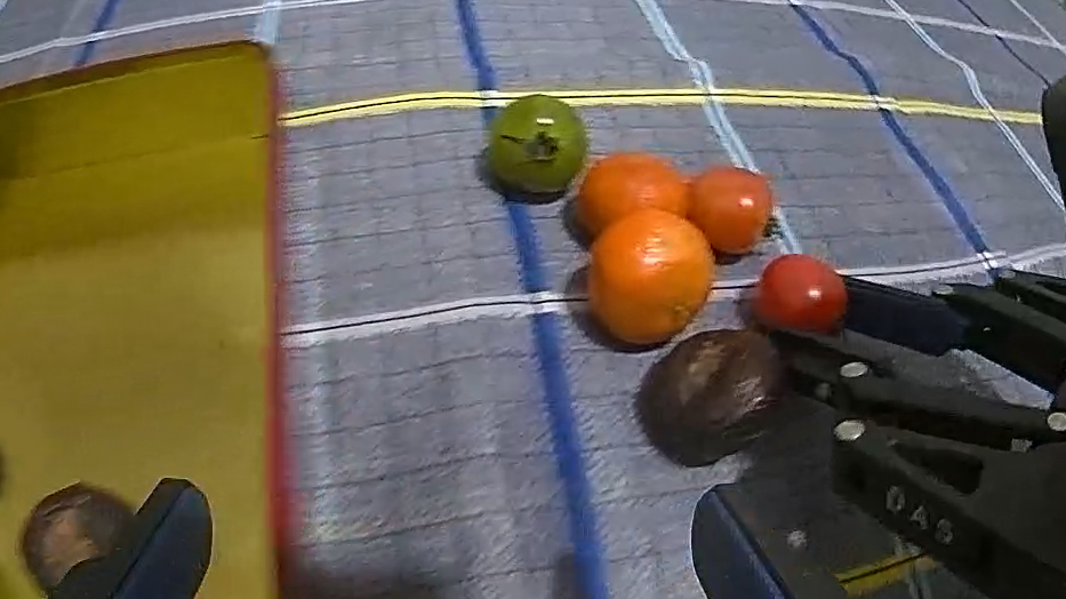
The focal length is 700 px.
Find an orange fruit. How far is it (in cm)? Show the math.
Location: (651, 262)
Endpoints: (650, 209), (650, 344)
Apparent size = 344 - 209 = 135 px
Physical size ≈ 4.1 cm
Depth = focal length * physical size / apparent size = 700 * 4.1 / 135 = 21.3 cm
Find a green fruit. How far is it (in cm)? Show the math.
Location: (537, 133)
Endpoints: (527, 194), (546, 96)
Apparent size = sqrt((546 - 527)^2 + (194 - 96)^2) = 100 px
Physical size ≈ 3.6 cm
Depth = focal length * physical size / apparent size = 700 * 3.6 / 100 = 25.2 cm
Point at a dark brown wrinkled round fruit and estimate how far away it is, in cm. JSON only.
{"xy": [703, 401], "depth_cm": 18.2}
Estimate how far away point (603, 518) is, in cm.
18.4
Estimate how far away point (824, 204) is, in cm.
26.2
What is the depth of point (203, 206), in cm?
25.6
